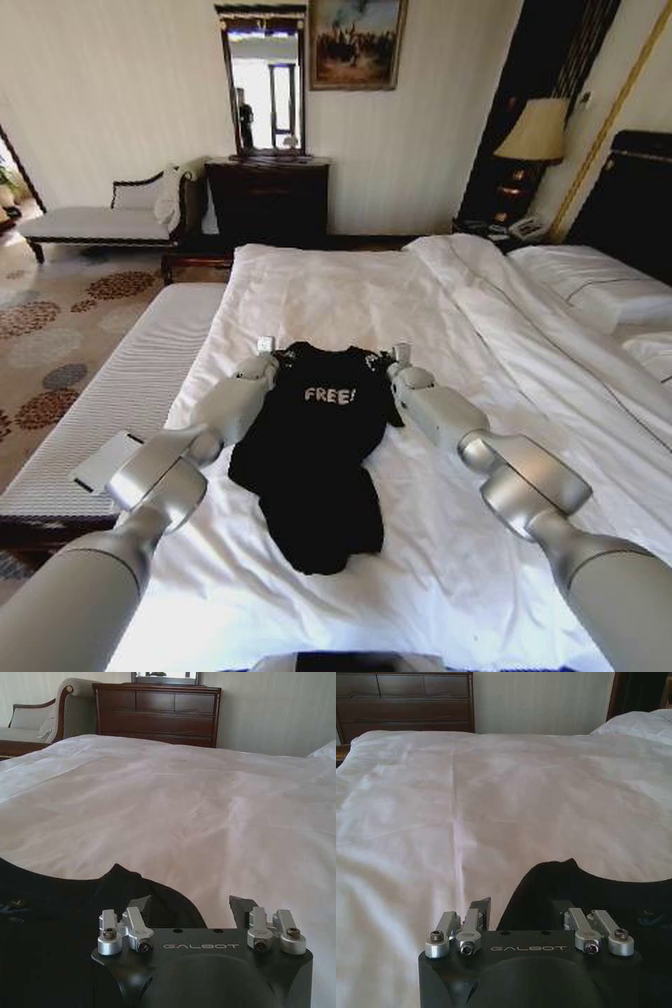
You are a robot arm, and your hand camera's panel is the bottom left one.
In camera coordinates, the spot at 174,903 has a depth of 241 mm.
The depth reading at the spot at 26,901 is 263 mm.
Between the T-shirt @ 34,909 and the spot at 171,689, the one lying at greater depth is the spot at 171,689.
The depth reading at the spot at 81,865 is 321 mm.
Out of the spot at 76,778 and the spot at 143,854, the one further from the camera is the spot at 76,778.
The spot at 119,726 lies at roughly 2586 mm from the camera.
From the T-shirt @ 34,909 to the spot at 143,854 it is 137 mm.
